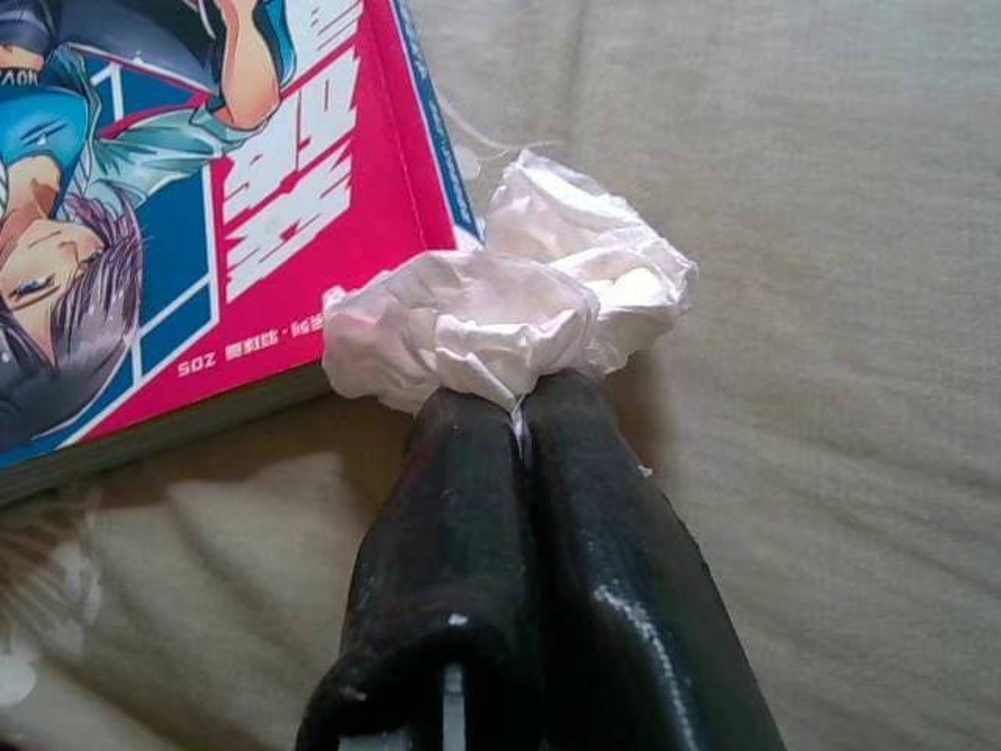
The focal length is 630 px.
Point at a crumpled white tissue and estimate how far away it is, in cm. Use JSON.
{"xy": [501, 305], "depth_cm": 10.2}
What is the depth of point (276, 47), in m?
0.143
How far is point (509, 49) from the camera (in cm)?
14.2
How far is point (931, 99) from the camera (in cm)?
12.4
